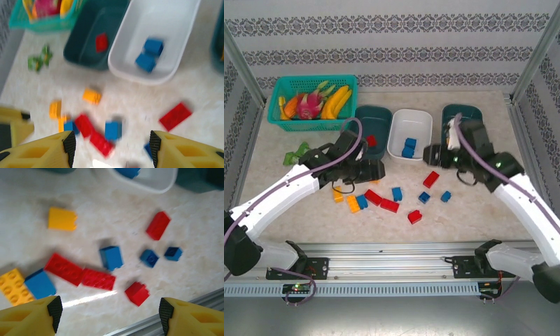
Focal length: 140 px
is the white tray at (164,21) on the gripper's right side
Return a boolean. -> true
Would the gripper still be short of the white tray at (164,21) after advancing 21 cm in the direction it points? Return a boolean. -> true
